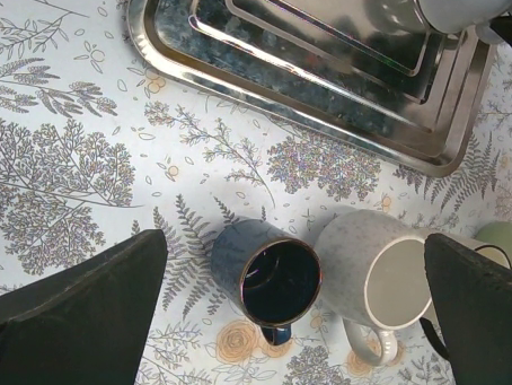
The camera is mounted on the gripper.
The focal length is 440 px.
To push the cream mug seen at (370, 254) toward the dark blue mug seen at (267, 271), should I put my hand on the right or left side of the cream mug seen at (370, 254), as seen from the camera?
right
Would pushing the cream mug seen at (370, 254) away from the dark blue mug seen at (267, 271) send it rightward in this image?
yes
